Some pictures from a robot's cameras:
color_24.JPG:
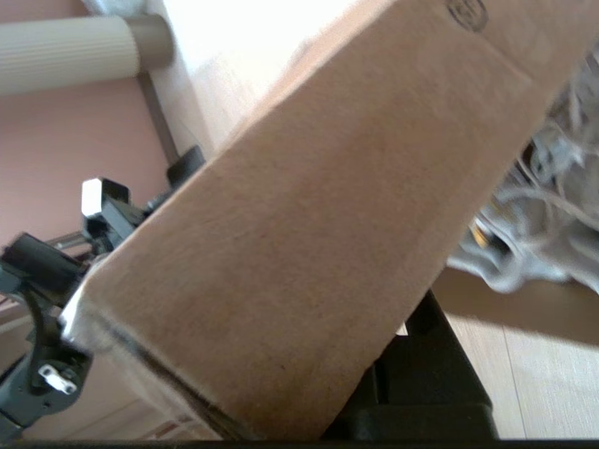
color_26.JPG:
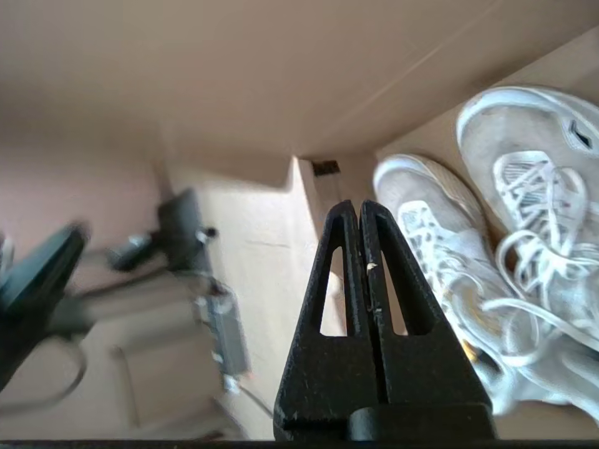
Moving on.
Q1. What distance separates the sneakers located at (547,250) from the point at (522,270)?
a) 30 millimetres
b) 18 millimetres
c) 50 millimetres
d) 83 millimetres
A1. a)

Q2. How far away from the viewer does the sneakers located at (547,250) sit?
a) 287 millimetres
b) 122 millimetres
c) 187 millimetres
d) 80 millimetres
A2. a)

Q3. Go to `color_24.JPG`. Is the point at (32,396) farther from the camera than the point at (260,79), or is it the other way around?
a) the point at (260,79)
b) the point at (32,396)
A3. a)

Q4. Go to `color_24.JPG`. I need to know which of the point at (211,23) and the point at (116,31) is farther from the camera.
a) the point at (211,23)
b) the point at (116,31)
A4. b)

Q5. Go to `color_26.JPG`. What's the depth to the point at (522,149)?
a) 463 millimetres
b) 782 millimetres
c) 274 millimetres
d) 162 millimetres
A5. c)

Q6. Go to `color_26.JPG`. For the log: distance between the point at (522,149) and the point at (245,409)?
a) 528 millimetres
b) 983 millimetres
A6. b)

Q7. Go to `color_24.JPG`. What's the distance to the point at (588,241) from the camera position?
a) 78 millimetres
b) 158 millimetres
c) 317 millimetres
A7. c)

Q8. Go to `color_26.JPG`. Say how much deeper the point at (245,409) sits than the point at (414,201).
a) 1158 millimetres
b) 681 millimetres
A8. b)

